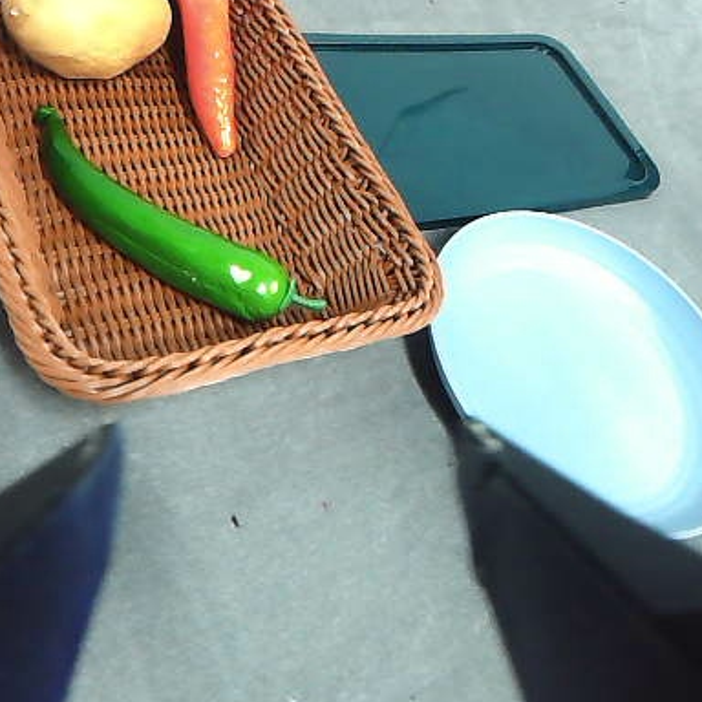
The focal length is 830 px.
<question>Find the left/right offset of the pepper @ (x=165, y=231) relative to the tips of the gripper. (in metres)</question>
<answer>0.057 metres to the left.</answer>
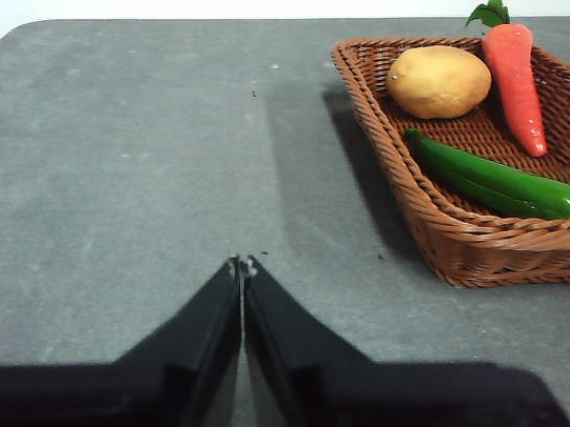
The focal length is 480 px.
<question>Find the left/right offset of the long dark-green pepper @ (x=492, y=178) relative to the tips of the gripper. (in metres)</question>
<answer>0.162 metres to the right.</answer>
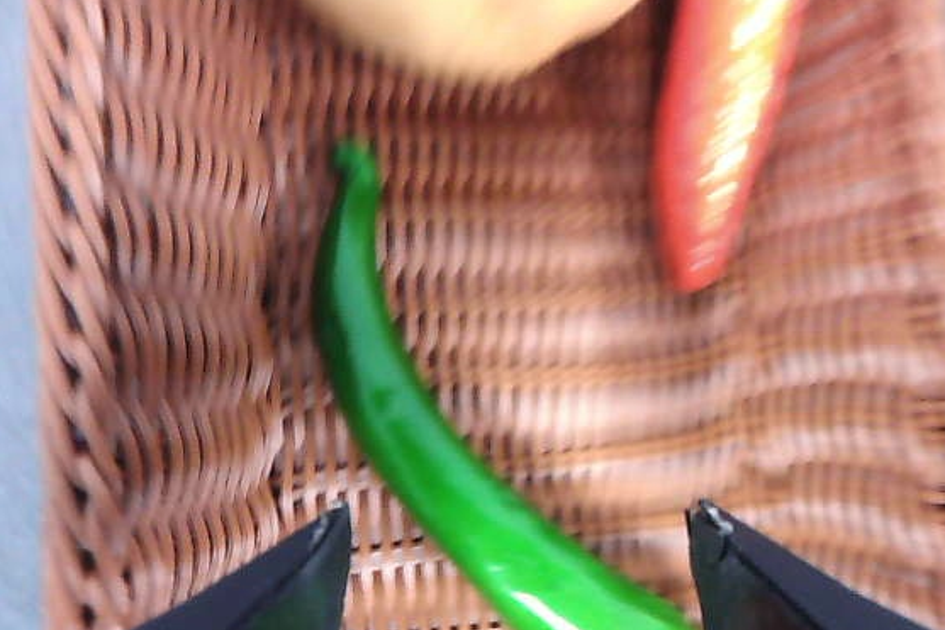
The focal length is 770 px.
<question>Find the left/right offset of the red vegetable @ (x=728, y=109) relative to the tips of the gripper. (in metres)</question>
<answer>0.052 metres to the right.</answer>
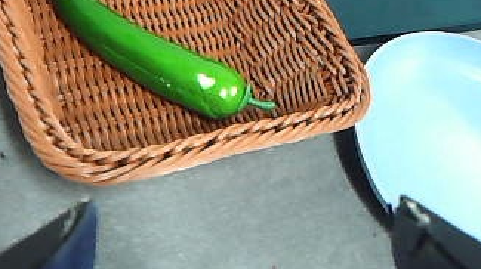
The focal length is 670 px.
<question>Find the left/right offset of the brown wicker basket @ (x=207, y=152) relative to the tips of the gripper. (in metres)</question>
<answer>0.019 metres to the left.</answer>
